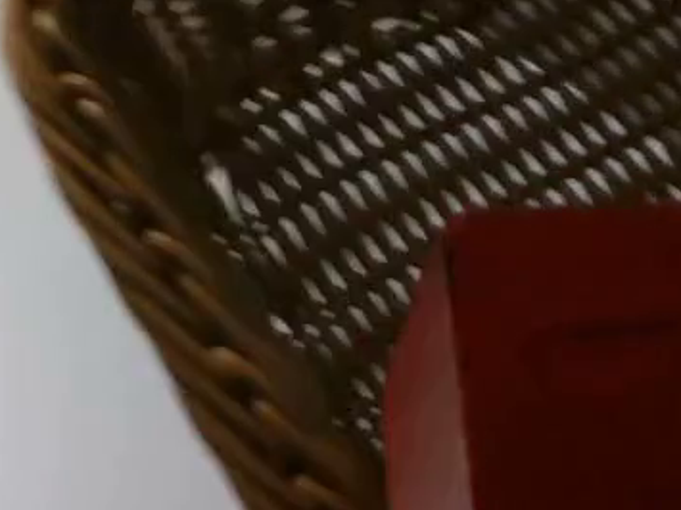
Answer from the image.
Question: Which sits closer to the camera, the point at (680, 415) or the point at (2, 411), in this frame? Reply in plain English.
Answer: The nearer to the camera, of the point at (680, 415) and the point at (2, 411), is the point at (680, 415).

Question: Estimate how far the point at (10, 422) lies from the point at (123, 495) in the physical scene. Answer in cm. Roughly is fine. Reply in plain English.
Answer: The point at (10, 422) lies at a distance from the point at (123, 495) of about 5 cm.

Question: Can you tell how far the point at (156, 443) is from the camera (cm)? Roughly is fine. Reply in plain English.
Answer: Seen from the camera, the point at (156, 443) lies at a depth of 41 cm.

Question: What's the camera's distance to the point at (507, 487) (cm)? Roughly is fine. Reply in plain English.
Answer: The distance between the lens and the point at (507, 487) is 10 cm.

